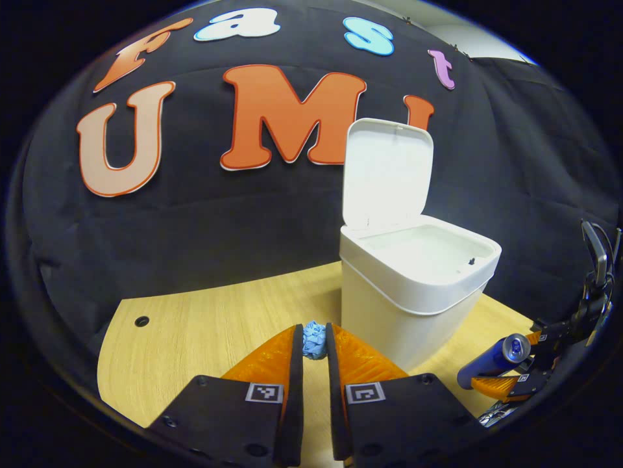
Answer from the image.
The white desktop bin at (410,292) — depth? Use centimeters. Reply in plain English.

The white desktop bin at (410,292) is at a depth of 18.8 cm.

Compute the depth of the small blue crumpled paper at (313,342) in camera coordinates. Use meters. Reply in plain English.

Relative to the camera, the small blue crumpled paper at (313,342) sits at a depth of 0.112 m.

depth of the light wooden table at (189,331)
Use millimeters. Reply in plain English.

The estimated depth of the light wooden table at (189,331) from the camera is 404 mm.

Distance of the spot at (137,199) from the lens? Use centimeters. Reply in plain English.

The distance between the lens and the spot at (137,199) is 33.5 cm.

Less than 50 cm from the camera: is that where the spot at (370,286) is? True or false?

True

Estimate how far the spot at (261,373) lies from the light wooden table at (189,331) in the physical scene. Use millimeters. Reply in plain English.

From the light wooden table at (189,331) to the spot at (261,373) it is 486 mm.

